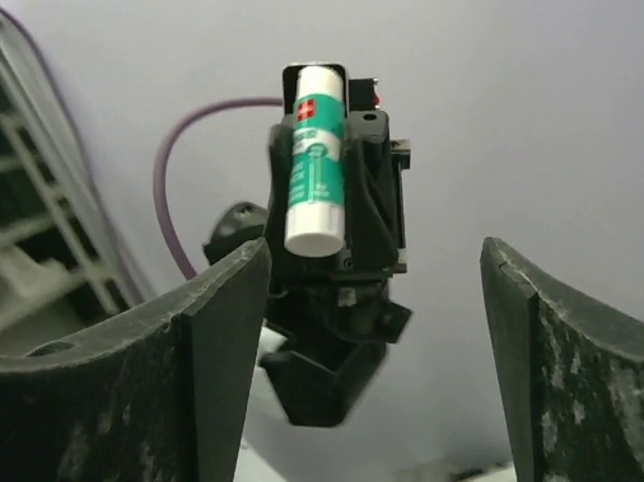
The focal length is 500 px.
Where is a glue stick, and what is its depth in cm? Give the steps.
Pixel: (315, 227)
Edge pixels: (293, 162), (339, 162)
Span in the image = 339 - 293 = 46 px
Physical span ~ 1.6 cm
Distance from the camera = focal length * physical span / span in the image = 500 * 1.6 / 46 = 17.4 cm
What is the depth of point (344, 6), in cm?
63.4
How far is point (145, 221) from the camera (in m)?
0.71
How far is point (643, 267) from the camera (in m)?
0.67
